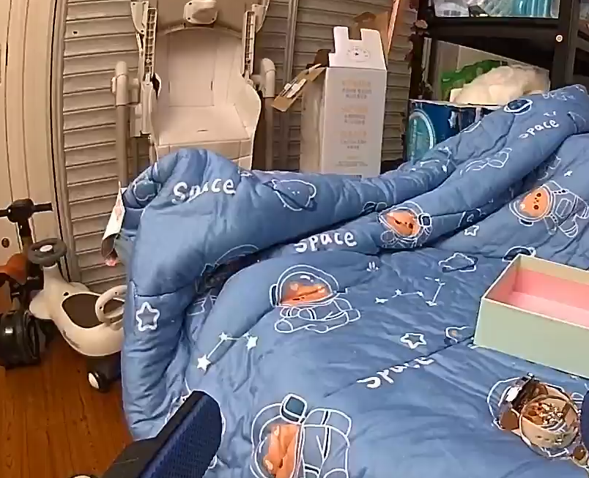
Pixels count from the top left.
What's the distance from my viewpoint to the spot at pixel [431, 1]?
~107.7 centimeters
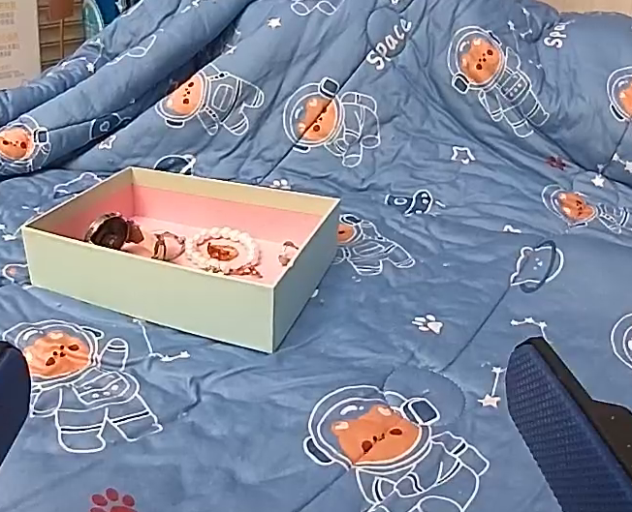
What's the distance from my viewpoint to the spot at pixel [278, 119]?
~61.9 centimeters
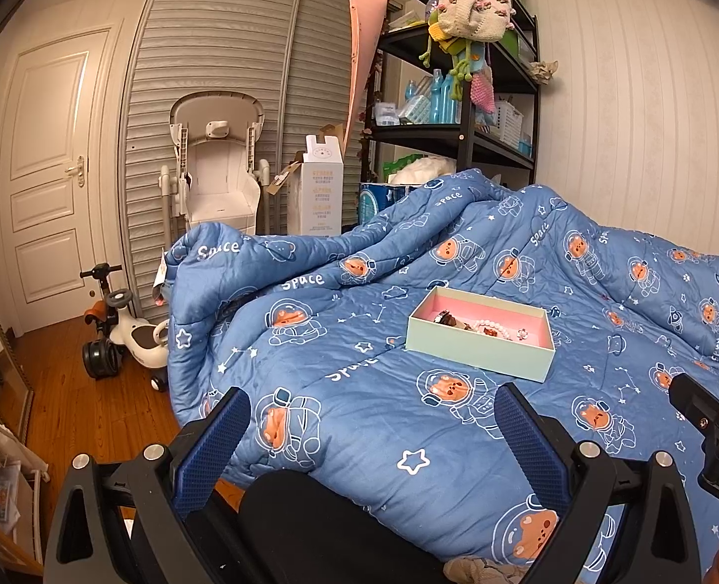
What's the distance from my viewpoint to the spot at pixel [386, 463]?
~22.6 centimeters
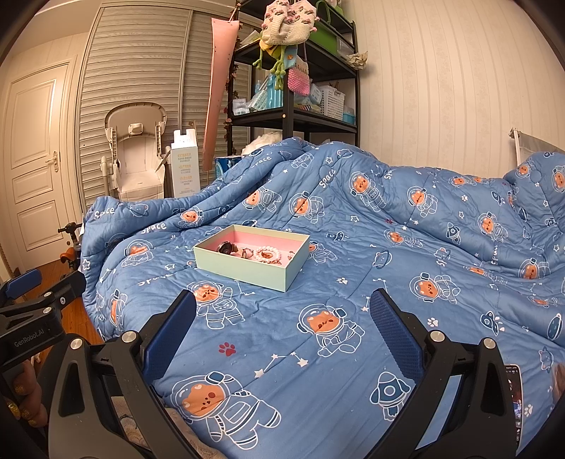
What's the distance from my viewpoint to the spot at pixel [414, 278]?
~36.9 centimeters
